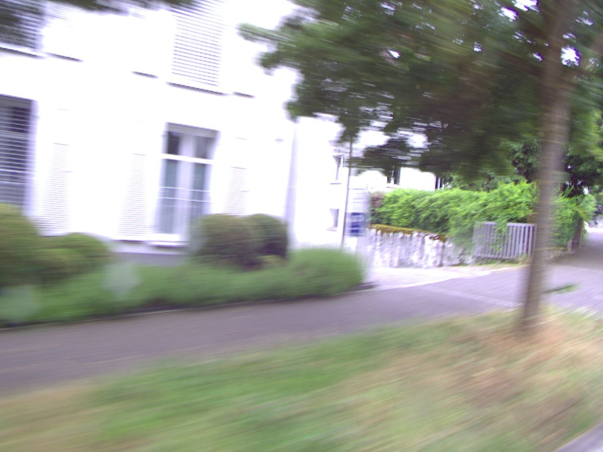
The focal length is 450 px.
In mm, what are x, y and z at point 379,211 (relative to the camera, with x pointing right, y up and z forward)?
(3343, 628, 20020)

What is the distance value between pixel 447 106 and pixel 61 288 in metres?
5.37

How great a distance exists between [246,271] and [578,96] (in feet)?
15.3

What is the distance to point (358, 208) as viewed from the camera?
28.5 ft

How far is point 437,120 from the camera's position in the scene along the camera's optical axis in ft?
22.8

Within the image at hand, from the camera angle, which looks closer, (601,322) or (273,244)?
(601,322)

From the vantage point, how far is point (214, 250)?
23.1ft

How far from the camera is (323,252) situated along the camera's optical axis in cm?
783

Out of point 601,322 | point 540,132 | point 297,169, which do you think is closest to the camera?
point 540,132

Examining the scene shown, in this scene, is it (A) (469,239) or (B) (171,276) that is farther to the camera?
(A) (469,239)

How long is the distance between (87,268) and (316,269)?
3565mm

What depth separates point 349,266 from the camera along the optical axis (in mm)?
7934

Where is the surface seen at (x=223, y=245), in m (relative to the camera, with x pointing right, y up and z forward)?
(-1.22, -0.28, 6.95)

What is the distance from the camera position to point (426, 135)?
644 centimetres

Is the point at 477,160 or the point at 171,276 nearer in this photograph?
the point at 171,276

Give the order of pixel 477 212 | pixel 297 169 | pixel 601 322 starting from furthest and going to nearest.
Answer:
pixel 477 212 > pixel 297 169 > pixel 601 322

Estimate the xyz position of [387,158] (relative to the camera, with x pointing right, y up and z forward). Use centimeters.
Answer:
(124, 96, 677)

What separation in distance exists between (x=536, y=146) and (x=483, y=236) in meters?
10.9

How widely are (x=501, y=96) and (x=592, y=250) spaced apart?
46.6 ft

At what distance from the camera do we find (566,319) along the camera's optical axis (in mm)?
5959

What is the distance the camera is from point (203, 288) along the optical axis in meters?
6.02

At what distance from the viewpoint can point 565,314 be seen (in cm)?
623

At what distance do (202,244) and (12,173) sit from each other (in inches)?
146
